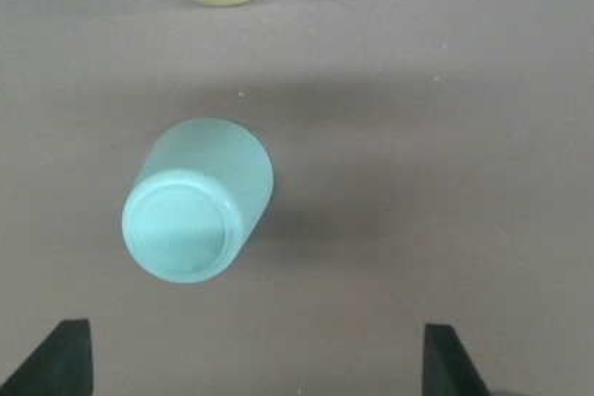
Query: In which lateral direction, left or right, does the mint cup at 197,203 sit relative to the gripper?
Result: Left!
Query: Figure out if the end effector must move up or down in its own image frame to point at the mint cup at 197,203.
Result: That's a move up.
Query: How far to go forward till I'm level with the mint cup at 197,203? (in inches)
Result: The mint cup at 197,203: 3.7 in.
